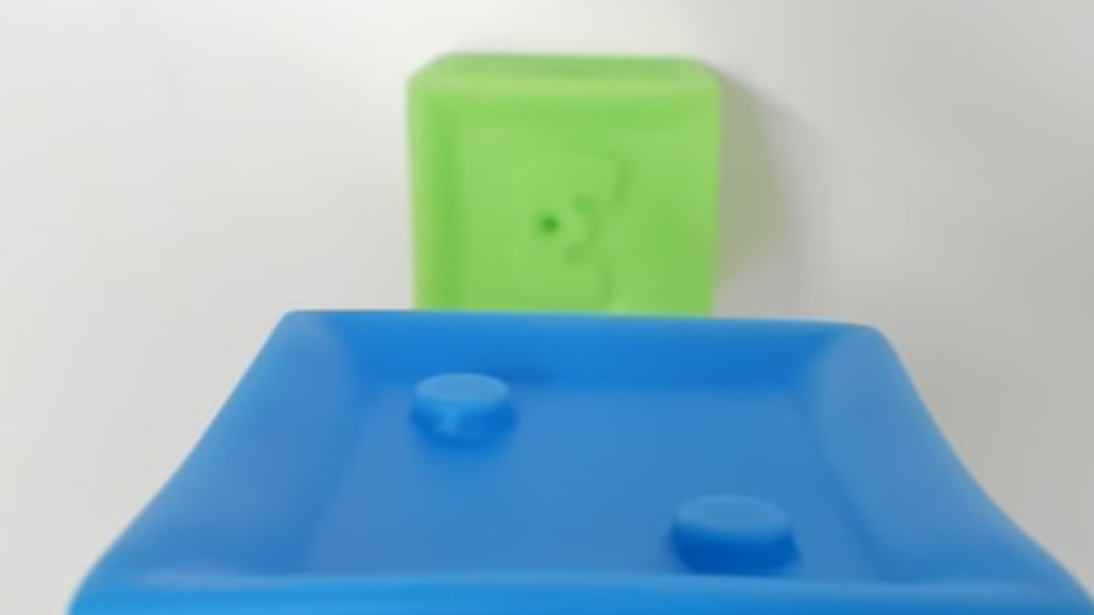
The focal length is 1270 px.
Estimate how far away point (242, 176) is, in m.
0.27
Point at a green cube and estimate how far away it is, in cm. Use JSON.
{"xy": [565, 171], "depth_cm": 22.5}
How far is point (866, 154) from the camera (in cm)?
27.1
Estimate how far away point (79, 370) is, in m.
0.28
